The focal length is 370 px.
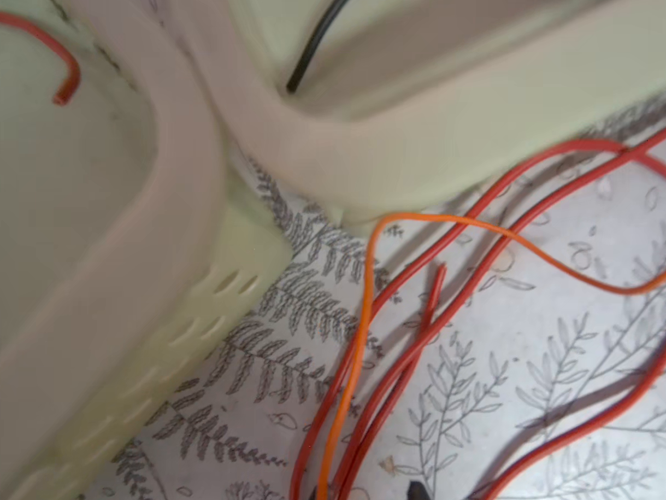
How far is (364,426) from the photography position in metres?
0.115

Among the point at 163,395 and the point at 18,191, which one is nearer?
the point at 163,395

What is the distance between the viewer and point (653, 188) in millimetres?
115

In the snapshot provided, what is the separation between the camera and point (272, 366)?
0.401 feet

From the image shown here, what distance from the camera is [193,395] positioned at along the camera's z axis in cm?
12.4

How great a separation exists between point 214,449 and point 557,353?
11.8 centimetres

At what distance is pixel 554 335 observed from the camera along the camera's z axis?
0.367 ft

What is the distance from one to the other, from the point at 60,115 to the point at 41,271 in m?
0.050

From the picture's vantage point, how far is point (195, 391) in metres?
0.124

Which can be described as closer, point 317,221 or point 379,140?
point 379,140

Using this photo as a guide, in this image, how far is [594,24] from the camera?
0.127 ft

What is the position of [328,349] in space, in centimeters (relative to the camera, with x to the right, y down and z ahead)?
(-0.1, 3.2, 12.1)

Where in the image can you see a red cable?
(428, 312)

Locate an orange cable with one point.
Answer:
[354,355]

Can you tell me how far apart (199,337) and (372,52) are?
0.101 meters

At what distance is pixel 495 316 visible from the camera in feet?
0.378

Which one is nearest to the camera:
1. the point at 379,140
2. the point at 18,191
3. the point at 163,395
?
the point at 379,140

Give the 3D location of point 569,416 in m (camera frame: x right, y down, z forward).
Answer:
(0.077, 0.051, 0.108)
